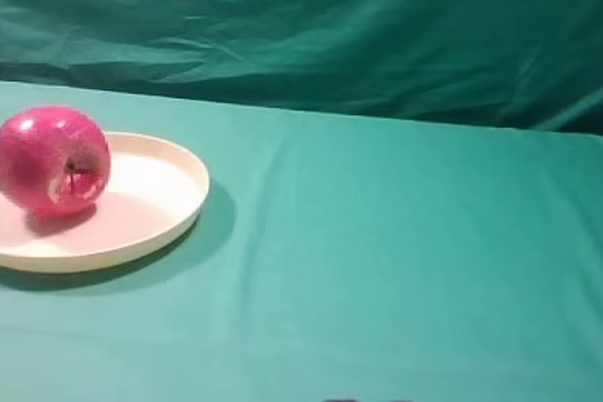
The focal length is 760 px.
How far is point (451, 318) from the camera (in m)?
0.498
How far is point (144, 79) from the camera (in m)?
0.798
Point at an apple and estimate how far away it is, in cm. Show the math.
Position in the image: (51, 162)
Endpoints: (11, 117), (93, 207)
Apparent size = √((93 − 11)² + (207 − 117)²) = 122 px
True size ≈ 8.2 cm
Depth = focal length × true size / apparent size = 760 × 8.2 / 122 = 51.1 cm
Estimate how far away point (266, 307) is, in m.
0.498
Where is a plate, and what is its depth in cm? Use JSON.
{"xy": [156, 193], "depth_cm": 60.4}
